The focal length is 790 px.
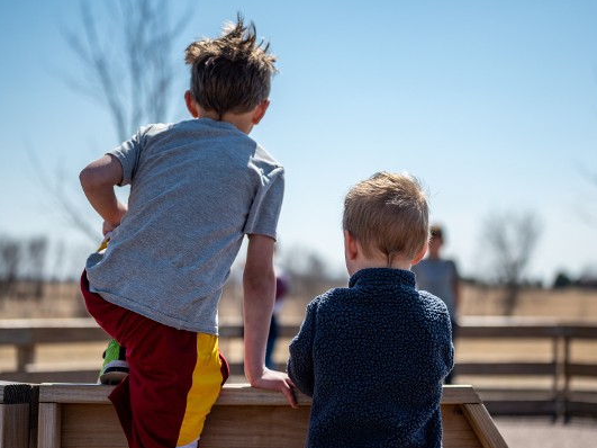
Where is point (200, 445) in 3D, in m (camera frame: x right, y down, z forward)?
(-0.25, 0.57, 2.08)

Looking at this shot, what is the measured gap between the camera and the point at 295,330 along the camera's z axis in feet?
31.1

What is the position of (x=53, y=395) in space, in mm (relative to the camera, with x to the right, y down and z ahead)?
(-613, 429, 2007)

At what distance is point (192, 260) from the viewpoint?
203cm

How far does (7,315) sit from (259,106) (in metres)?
32.3

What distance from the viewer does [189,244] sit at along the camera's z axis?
2.03 meters

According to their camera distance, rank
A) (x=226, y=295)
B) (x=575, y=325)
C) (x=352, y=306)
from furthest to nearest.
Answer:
(x=226, y=295)
(x=575, y=325)
(x=352, y=306)

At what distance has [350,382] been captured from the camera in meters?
1.88

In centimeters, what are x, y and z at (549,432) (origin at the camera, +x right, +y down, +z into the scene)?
(261, 217, 821)

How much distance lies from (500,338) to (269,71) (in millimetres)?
8262

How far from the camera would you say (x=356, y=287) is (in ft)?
6.44

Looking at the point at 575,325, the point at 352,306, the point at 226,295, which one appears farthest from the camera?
the point at 226,295

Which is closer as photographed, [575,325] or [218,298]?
[218,298]

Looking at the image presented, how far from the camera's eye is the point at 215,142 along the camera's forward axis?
212 cm

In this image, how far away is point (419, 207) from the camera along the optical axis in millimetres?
1989

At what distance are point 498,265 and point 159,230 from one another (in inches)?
2097

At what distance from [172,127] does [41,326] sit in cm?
588

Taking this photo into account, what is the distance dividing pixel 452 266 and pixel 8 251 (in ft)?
135

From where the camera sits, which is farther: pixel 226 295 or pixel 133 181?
pixel 226 295

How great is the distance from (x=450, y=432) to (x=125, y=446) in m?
0.87

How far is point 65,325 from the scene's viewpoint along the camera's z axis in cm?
780

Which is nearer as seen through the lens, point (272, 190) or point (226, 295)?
point (272, 190)

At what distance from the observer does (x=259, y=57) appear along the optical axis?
220 centimetres
